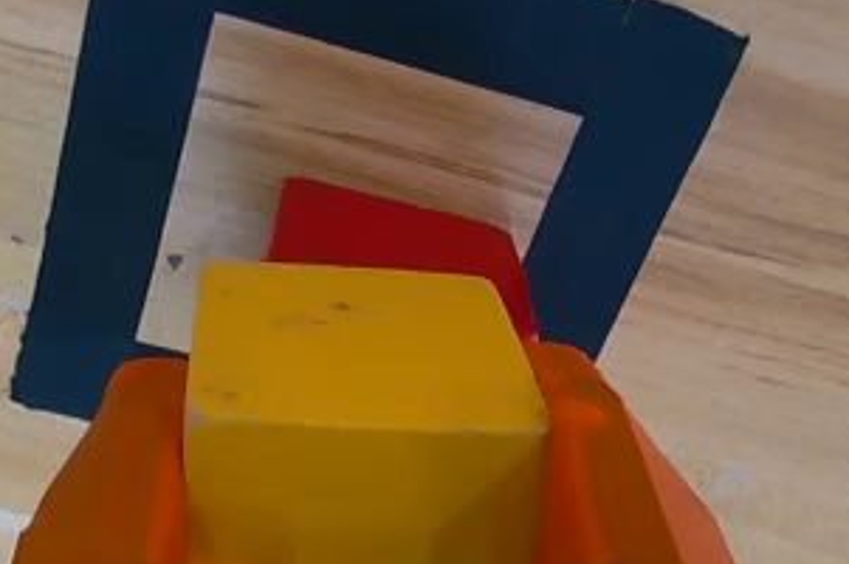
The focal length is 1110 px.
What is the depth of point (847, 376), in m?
0.200
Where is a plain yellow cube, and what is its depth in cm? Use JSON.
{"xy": [365, 401], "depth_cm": 12.4}
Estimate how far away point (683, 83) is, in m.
0.177
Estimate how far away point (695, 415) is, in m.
0.206
